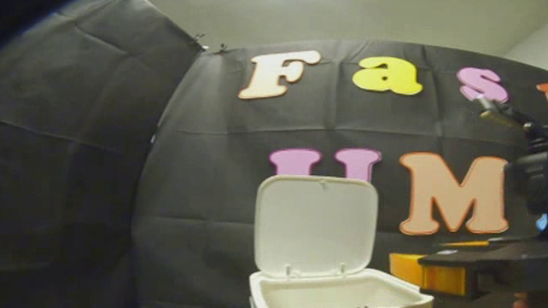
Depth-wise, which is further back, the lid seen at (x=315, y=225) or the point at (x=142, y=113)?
point at (x=142, y=113)
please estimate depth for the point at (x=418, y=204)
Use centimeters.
65
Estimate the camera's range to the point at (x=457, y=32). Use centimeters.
135
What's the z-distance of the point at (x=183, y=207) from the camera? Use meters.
0.84
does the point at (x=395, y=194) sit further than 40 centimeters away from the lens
Yes
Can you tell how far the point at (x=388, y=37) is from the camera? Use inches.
59
